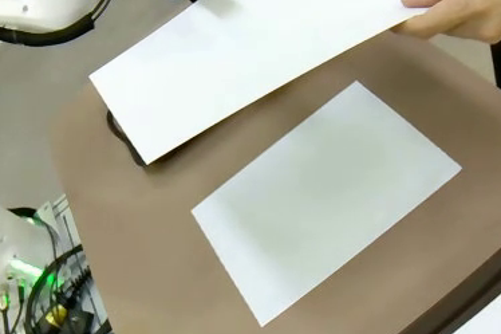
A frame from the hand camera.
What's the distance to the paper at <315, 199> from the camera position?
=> 59.0 centimeters
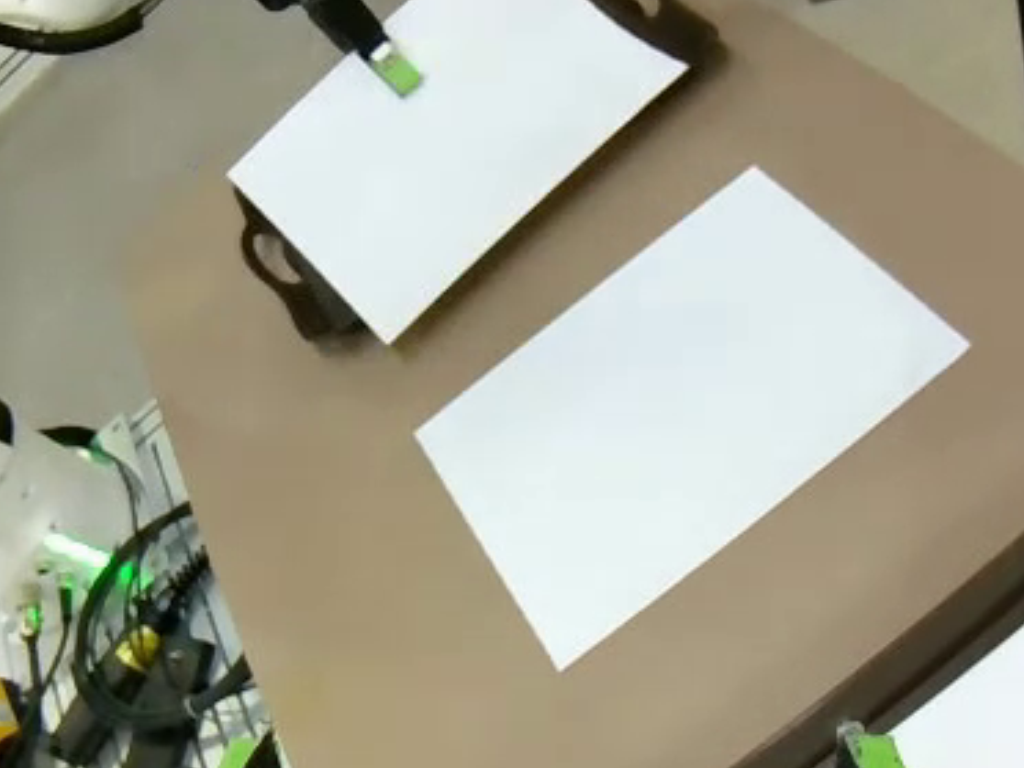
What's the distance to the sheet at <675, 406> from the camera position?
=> 59.1 centimeters
